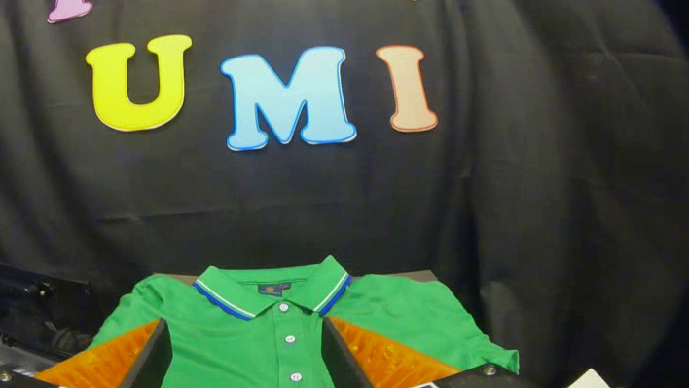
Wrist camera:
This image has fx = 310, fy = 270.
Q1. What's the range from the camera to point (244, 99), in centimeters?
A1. About 76.7 cm.

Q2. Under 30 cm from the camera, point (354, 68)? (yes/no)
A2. No

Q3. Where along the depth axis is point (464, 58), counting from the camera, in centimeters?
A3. It's roughly 86.2 cm from the lens.

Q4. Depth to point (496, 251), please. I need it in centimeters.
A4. Roughly 85.6 cm.

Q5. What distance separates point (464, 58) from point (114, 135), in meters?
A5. Approximately 1.093 m.

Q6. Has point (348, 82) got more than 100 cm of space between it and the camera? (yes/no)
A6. No

